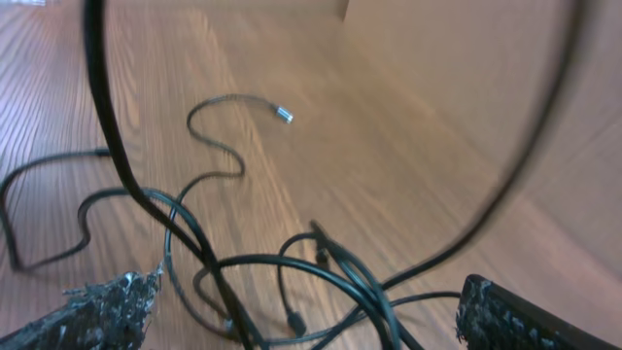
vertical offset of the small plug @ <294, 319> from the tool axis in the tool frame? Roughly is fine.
down 18 centimetres
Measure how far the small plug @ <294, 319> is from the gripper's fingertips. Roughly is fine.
23 centimetres
